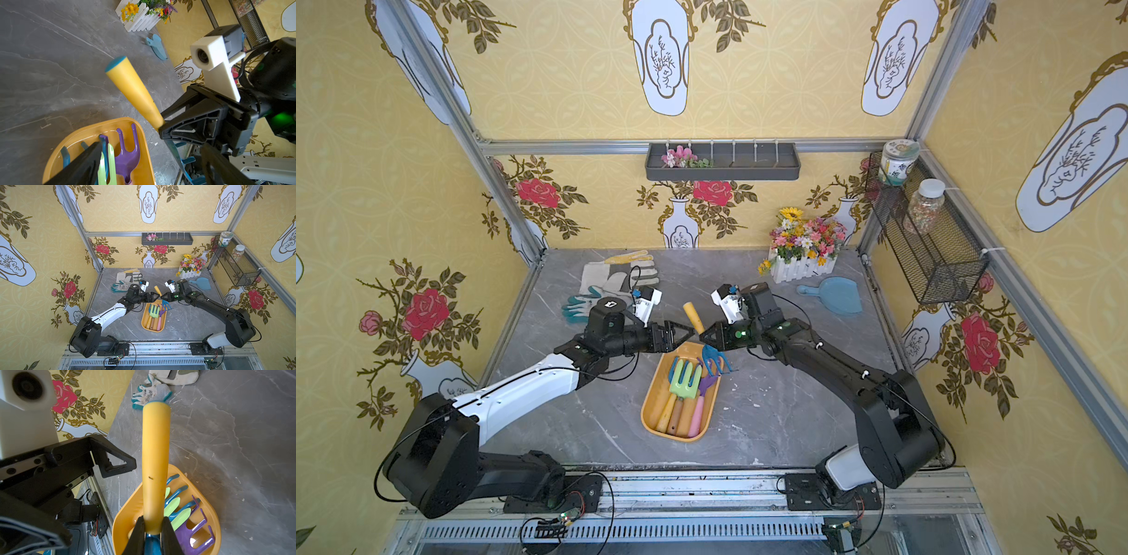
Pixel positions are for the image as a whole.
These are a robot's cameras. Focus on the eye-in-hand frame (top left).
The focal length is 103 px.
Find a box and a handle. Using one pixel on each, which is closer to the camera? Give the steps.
Box: at (96, 126), depth ≈ 17.2 cm
Handle: at (132, 86), depth ≈ 9.6 cm
Compare the depths: 9.6 < 17.2
Answer: handle
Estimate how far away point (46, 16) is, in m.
0.232
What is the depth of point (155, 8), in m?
0.384
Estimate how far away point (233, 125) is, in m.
0.124
